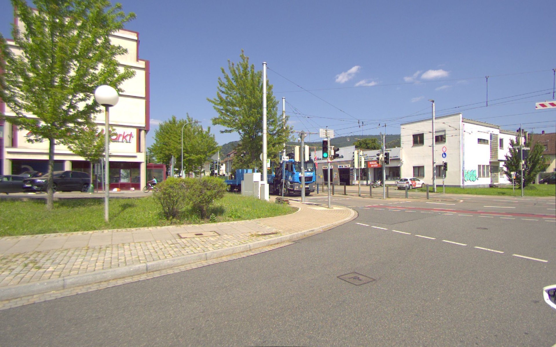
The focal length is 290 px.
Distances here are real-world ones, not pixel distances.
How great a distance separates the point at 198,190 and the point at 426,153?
3657cm

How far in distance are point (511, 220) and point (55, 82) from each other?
1495cm

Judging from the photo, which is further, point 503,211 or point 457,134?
point 457,134

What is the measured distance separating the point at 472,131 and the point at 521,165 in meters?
12.7

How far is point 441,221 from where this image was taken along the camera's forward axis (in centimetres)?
975

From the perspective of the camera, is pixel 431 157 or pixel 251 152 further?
pixel 431 157

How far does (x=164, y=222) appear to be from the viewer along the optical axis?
7975mm

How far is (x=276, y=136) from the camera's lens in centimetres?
2424

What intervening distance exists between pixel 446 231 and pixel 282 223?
4.46m

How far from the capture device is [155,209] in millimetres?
9096

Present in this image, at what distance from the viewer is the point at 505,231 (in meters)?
7.99

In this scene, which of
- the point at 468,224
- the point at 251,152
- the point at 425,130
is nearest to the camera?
the point at 468,224

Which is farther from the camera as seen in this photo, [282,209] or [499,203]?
[499,203]

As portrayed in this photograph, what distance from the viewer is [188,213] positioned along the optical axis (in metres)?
8.71

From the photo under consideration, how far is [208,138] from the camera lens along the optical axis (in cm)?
3647

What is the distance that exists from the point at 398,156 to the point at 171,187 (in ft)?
128

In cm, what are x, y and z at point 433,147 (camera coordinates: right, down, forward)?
(1994, -346, 3703)

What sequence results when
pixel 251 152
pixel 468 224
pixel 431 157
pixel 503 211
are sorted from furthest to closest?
pixel 431 157 → pixel 251 152 → pixel 503 211 → pixel 468 224

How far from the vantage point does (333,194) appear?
22255mm

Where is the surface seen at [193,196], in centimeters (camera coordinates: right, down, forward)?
(-258, 59, 849)

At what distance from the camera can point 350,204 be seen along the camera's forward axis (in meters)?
14.7

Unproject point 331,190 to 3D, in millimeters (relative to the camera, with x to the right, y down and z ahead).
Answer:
(4276, 1241, 23721)

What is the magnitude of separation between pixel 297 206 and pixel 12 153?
32651mm
